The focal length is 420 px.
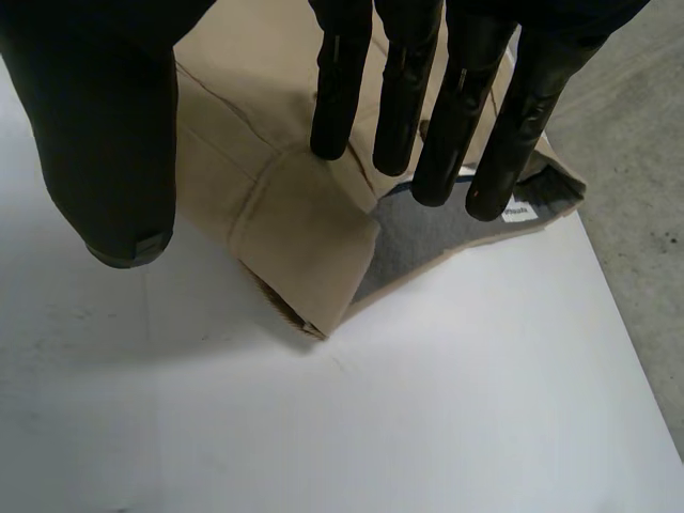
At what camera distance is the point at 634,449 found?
35.4 centimetres

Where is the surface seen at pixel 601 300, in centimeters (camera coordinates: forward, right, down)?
(45.5, 28.6, 5.2)

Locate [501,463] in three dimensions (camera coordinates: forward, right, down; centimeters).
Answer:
(21.0, 8.2, 10.6)

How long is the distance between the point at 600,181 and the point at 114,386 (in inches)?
22.79

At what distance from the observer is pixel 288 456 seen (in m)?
0.137

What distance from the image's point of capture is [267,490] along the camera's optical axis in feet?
0.423

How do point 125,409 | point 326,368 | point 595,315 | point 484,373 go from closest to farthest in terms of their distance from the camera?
point 125,409
point 326,368
point 484,373
point 595,315

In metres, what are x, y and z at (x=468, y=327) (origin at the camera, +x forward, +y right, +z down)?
(0.235, 0.073, 0.042)

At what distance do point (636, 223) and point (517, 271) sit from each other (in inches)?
11.44

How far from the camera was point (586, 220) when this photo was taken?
53.2 centimetres

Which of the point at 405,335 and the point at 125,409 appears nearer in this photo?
the point at 125,409

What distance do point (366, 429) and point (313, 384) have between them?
2.9 cm

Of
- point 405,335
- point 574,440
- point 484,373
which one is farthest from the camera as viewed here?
point 574,440

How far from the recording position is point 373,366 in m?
0.174

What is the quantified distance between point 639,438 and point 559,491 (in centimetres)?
20.4

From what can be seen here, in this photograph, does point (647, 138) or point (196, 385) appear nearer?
point (196, 385)

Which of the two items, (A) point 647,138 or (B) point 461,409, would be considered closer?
(B) point 461,409

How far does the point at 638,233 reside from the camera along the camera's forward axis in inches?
19.35

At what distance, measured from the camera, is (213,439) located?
0.125m

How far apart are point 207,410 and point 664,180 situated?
0.556 metres

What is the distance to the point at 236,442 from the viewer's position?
12.9cm

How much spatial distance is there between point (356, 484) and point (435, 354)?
7.6cm

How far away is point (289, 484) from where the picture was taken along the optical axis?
134 millimetres
